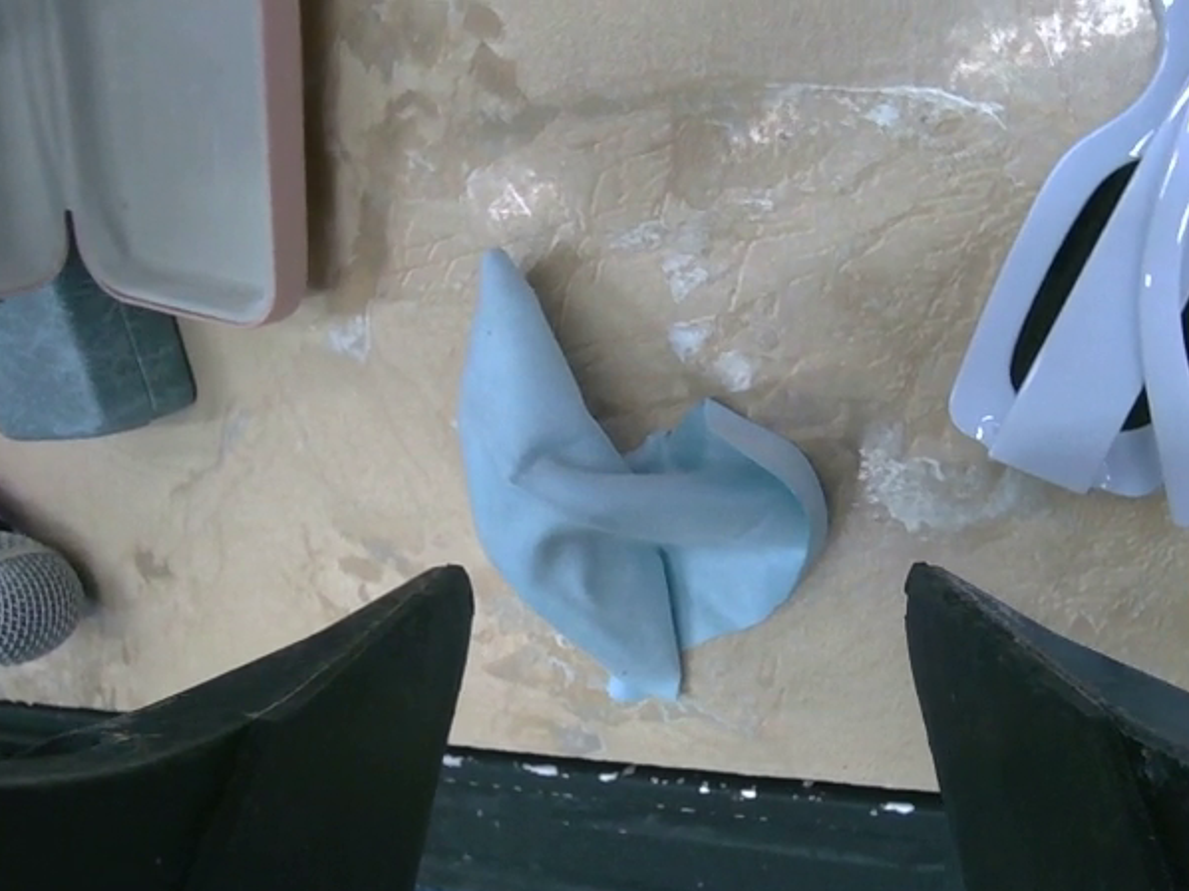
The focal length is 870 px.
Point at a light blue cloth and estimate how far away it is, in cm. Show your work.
Location: (688, 535)
Edge pixels: (460, 409), (768, 614)
Apparent span = sqrt((768 - 460)**2 + (614 - 409)**2) = 370 px
Real span ~ 9.1 cm
Depth = focal length * real span / apparent span = 870 * 9.1 / 370 = 21.4 cm
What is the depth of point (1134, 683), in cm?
9.3
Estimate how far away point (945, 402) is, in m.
0.19
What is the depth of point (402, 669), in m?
0.12
